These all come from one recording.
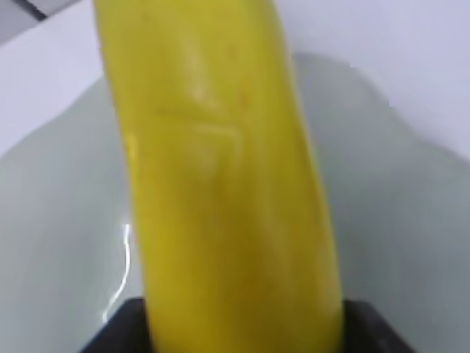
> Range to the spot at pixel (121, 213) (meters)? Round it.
0.27 m or so.
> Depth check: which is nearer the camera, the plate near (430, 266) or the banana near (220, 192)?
The banana, I think.
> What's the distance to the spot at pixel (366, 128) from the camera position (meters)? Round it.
Roughly 0.23 m from the viewpoint.
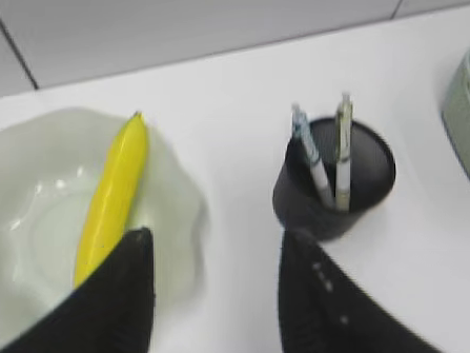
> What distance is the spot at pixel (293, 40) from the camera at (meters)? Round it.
Depth: 0.56 m.
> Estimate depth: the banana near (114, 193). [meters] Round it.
It's 0.43 m away.
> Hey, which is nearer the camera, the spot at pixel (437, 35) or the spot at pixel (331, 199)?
The spot at pixel (331, 199) sits closer.
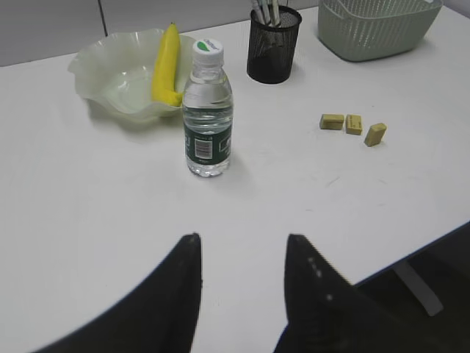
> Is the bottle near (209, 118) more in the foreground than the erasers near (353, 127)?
yes
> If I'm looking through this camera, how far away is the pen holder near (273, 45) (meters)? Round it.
Depth: 0.57 m.
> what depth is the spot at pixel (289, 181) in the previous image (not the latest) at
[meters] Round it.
I'd say 0.39 m.
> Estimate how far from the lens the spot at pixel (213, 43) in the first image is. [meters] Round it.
It's 0.10 m away.
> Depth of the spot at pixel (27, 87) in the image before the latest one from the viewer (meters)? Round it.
The spot at pixel (27, 87) in the image before the latest one sits about 0.51 m away.
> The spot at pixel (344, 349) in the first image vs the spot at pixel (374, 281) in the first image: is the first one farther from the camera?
no
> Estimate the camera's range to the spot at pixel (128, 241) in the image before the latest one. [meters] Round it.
Its depth is about 0.11 m.
